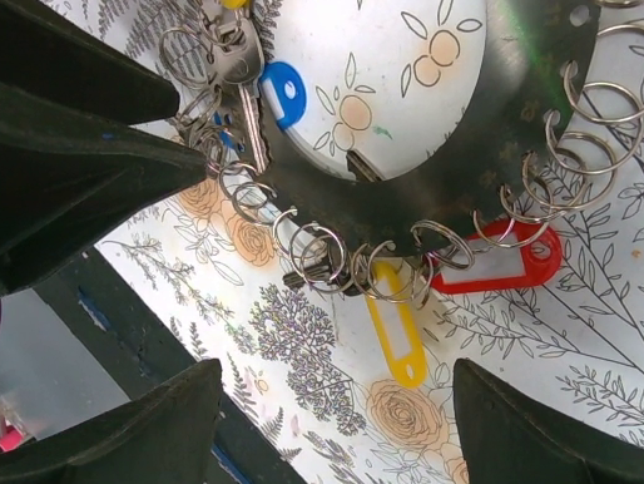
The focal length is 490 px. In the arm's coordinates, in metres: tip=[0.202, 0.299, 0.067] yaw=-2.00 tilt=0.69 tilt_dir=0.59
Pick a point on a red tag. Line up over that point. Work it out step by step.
Red tag: at (541, 268)
Going straight down, the gripper lands at: (408, 306)
Gap right in the image ~ 0.043 m
Gap up in the image ~ 0.026 m
Image right, in the arm's axes = (cos(yaw), sin(yaw)) = (cos(-2.00), sin(-2.00)) = (-0.416, -0.909)
Image up, in the arm's axes = (-sin(yaw), cos(yaw)) = (0.909, -0.416)
Move = gap right * image right + gap up * image up = 0.043 * (-0.416, -0.909) + 0.026 * (0.909, -0.416) = (0.006, -0.050) m
Goal = tip + move = (0.202, 0.299) + (0.006, -0.050) = (0.208, 0.249) m
Length of the move = sqrt(0.006**2 + (-0.050)**2) = 0.050 m
Lined up to begin with (within 0.02 m)? 0.050 >= 0.02, so no
